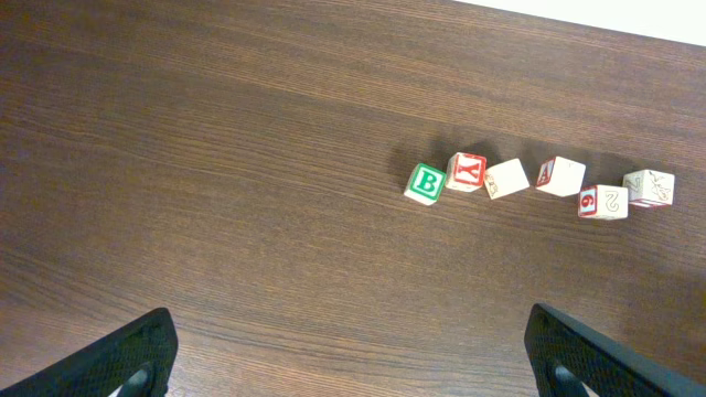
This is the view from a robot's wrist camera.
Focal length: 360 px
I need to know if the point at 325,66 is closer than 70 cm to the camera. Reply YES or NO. YES.
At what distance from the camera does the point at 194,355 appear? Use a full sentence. The point at 194,355 appears at a camera distance of 35.3 cm.
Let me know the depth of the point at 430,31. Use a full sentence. Relative to the camera, the point at 430,31 sits at a depth of 40.8 cm.
